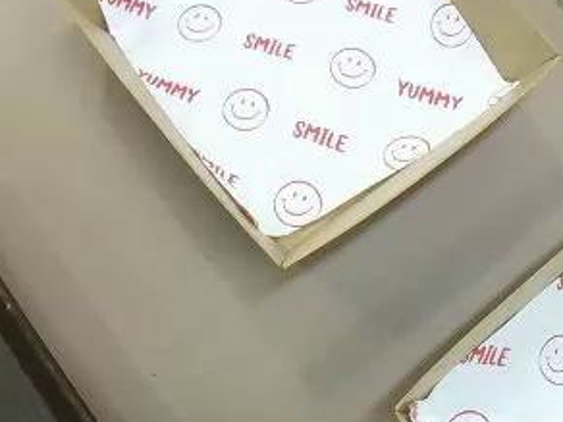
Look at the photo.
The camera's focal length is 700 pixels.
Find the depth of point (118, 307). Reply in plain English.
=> Point (118, 307) sits about 24.6 cm away.
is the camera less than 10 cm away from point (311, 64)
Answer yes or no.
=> no
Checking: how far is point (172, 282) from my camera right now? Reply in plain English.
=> Estimated at 24.8 cm.
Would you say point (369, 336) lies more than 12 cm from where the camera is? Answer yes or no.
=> yes
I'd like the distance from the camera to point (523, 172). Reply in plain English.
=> 25.7 cm, roughly.
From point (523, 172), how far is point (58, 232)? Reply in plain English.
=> About 17.8 cm apart.
